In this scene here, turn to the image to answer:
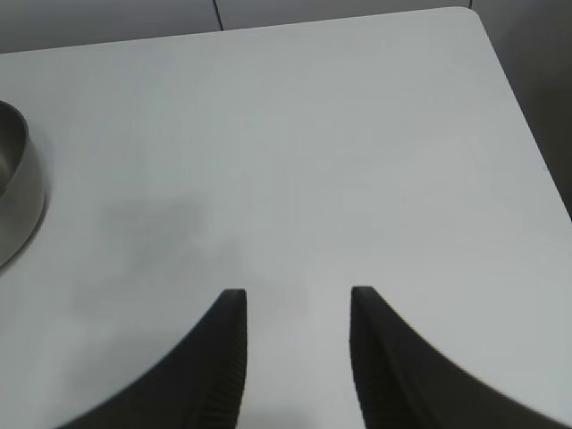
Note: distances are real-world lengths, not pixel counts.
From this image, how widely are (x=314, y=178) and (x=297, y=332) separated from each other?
0.144 metres

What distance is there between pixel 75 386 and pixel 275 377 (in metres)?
0.131

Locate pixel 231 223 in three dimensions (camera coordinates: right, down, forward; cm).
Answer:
(-4.7, 1.6, 38.0)

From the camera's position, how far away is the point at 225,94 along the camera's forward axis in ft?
1.611

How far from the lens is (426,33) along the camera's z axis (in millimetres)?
540

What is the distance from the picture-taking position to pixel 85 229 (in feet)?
1.268

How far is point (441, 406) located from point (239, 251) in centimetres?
30.0

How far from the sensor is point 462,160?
1.333 feet

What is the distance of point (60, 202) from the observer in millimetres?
409

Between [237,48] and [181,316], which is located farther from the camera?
[237,48]

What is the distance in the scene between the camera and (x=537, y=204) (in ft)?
1.217

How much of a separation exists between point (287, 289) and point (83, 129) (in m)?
0.284

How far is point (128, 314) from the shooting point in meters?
0.334

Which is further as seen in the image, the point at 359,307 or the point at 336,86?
the point at 336,86

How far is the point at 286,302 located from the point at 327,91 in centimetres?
24.7

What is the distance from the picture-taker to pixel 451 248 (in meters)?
0.350

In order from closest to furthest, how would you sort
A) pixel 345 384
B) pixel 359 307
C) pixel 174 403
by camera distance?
pixel 174 403 < pixel 359 307 < pixel 345 384

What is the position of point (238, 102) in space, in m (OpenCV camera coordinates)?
(-0.053, -0.107, 0.481)

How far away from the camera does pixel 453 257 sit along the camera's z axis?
344 millimetres

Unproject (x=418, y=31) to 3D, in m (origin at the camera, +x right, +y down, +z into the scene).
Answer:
(0.153, -0.204, 0.544)

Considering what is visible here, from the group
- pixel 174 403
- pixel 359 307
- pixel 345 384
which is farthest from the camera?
pixel 345 384

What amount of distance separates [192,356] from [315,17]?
1.950ft

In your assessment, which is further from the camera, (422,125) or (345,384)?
(422,125)
